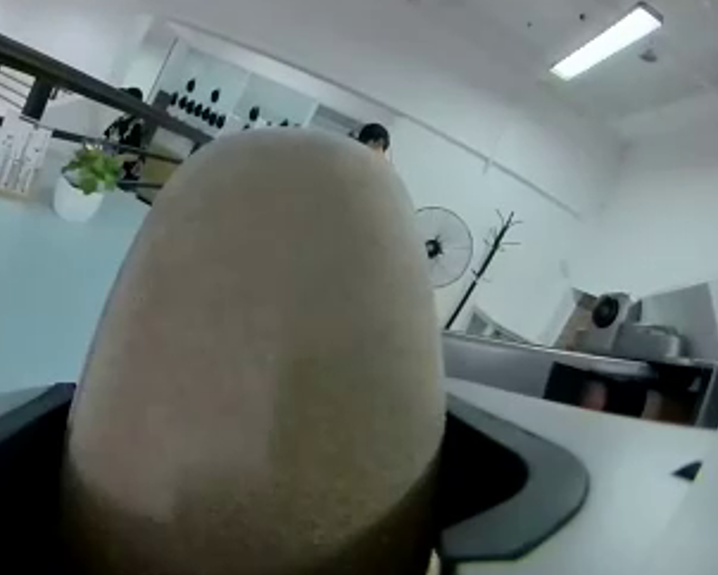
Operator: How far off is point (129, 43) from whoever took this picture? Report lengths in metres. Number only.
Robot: 2.93
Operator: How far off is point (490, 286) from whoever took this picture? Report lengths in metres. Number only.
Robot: 3.81
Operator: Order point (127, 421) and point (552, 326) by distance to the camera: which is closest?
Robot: point (127, 421)
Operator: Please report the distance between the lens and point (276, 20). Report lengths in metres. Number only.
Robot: 2.98
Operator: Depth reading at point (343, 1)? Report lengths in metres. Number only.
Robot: 3.01
